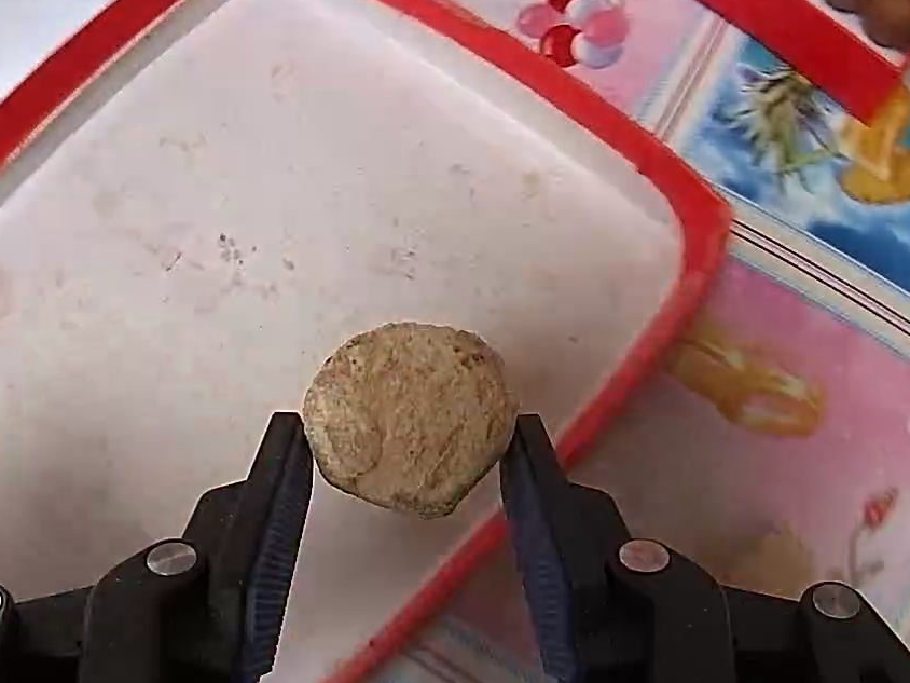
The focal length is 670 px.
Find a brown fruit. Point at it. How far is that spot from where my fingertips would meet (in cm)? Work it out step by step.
Where the fingertips would meet: pixel (407, 444), depth ≈ 12.9 cm
Brown fruit: pixel (409, 421), depth ≈ 10.5 cm
Forward = object depth - fingertip depth = 10.5 - 12.9 = -2.4 cm
Right of the fingertips ≈ 0.0 cm
Down from the fingertips ≈ -1.1 cm
Distance = √(forward² + right² + down²) = √((-2.4)² + 0.0² + (-1.1)²) = 2.6 cm
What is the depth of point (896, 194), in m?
0.177
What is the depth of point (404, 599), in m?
0.150
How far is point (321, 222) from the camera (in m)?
0.195
